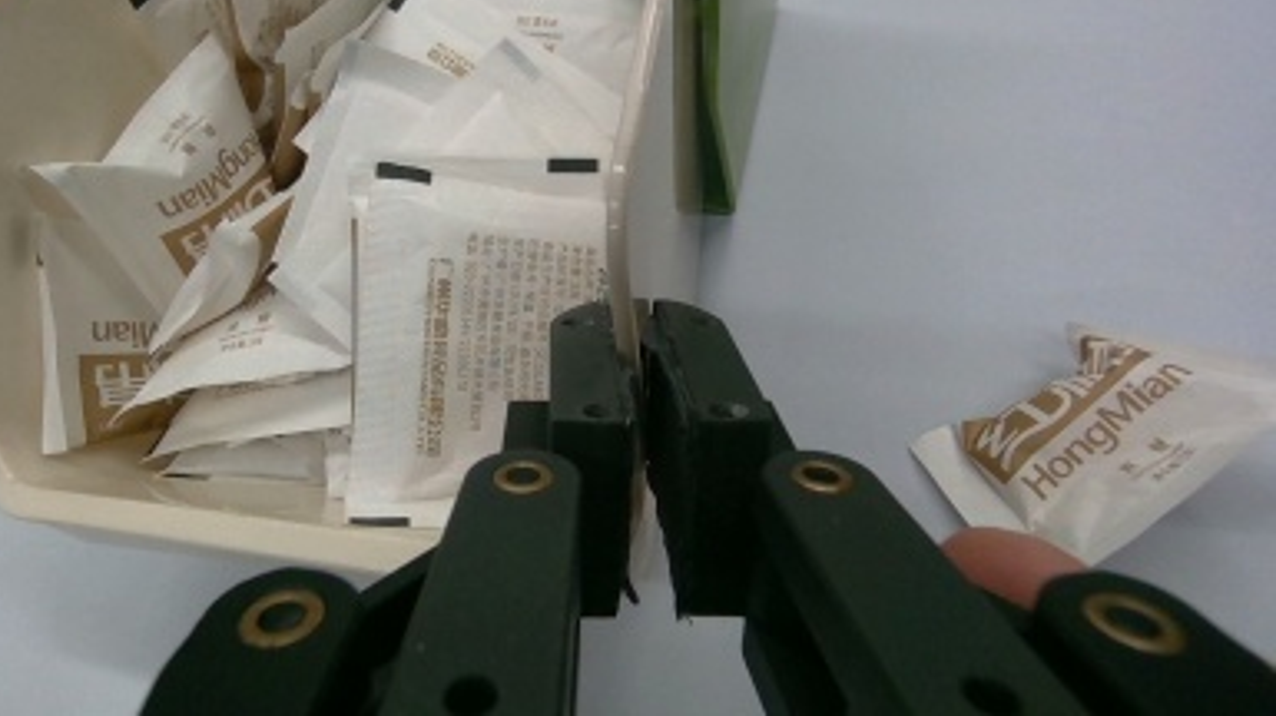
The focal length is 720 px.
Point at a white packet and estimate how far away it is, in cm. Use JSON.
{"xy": [180, 177], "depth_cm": 16.2}
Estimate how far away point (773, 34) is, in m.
0.28
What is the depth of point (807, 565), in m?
0.06
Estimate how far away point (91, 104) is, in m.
0.16
